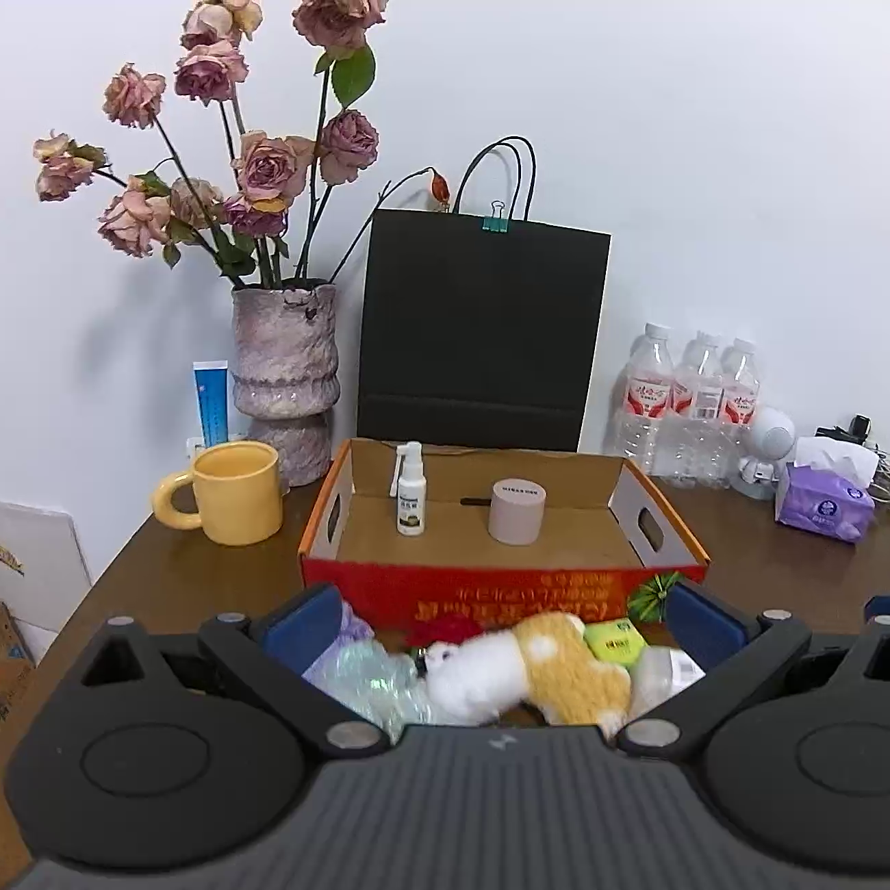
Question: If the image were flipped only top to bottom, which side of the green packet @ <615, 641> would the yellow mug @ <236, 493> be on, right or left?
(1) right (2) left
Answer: (2) left

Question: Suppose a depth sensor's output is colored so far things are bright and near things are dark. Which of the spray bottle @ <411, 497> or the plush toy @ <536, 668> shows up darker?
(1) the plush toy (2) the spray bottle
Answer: (1) the plush toy

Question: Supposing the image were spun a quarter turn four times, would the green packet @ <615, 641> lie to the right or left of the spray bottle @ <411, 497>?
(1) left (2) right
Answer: (2) right

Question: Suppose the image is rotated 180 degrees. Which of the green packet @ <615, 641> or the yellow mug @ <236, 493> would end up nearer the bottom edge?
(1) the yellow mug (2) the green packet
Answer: (1) the yellow mug

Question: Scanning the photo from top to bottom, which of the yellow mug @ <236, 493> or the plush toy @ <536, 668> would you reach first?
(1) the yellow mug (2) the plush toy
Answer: (1) the yellow mug

